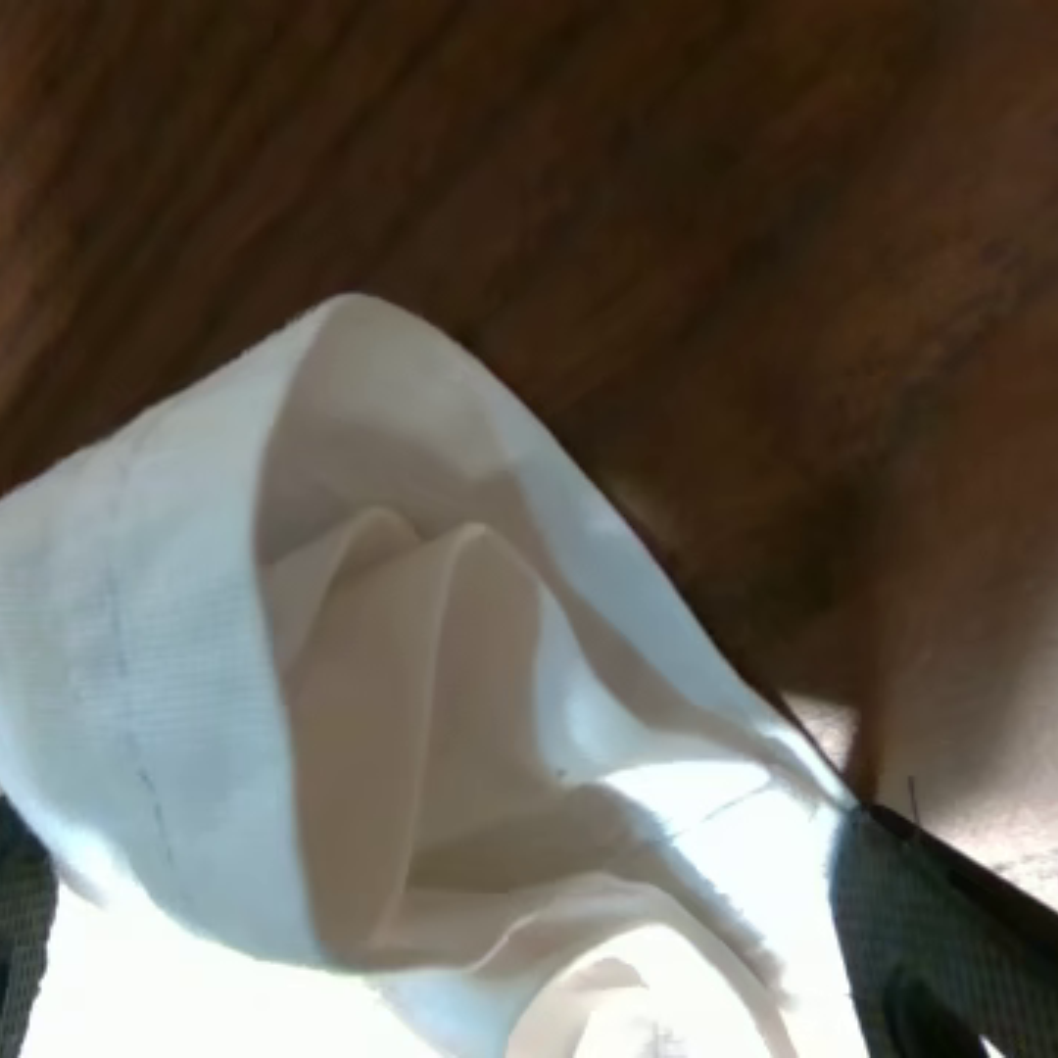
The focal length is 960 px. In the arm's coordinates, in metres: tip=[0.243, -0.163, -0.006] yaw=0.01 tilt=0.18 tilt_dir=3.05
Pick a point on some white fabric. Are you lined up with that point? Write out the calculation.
White fabric: at (301, 562)
Spot straight below the gripper: (450, 875)
Error right in the image ≈ -0.013 m
Error up in the image ≈ 0.034 m
Image right, in the arm's axes = (cos(yaw), sin(yaw)) = (cos(0.01), sin(0.01)) = (1.000, 0.010)
Image up, in the arm's axes = (-sin(yaw), cos(yaw)) = (-0.010, 1.000)
Move = error right × image right + error up × image up = -0.013 × (1.000, 0.010) + 0.034 × (-0.010, 1.000) = (-0.013, 0.034) m
Target = tip + move = (0.243, -0.163) + (-0.013, 0.034) = (0.230, -0.129) m
Length of the move = √((-0.013)² + 0.034²) = 0.036 m
Lined up (within 0.02 m)? 0.036 ≥ 0.02, so no
